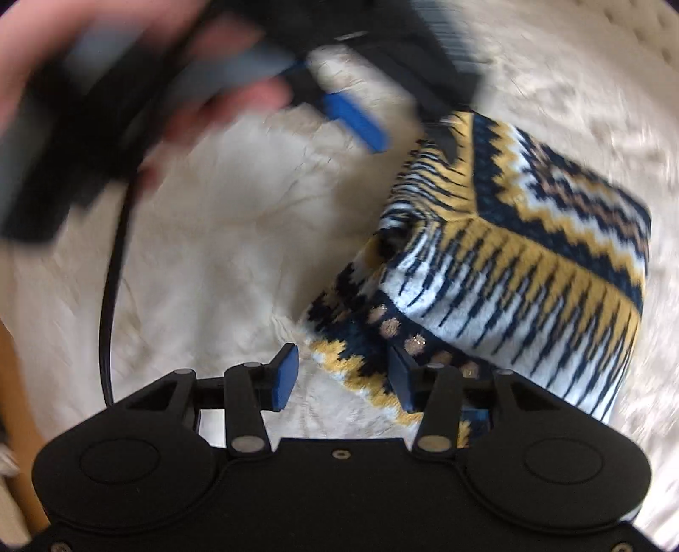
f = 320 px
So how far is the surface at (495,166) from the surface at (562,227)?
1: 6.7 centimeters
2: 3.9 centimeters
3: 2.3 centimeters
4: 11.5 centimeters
1: 6.7 centimeters
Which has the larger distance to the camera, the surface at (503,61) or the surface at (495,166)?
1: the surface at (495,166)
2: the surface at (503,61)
2: the surface at (503,61)
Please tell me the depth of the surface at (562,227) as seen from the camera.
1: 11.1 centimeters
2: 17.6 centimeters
2: 17.6 centimeters
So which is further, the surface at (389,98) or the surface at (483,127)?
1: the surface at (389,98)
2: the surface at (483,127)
1: the surface at (389,98)
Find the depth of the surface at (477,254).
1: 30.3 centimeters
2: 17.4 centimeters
2: 17.4 centimeters
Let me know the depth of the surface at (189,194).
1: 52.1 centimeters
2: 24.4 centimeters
2: 24.4 centimeters
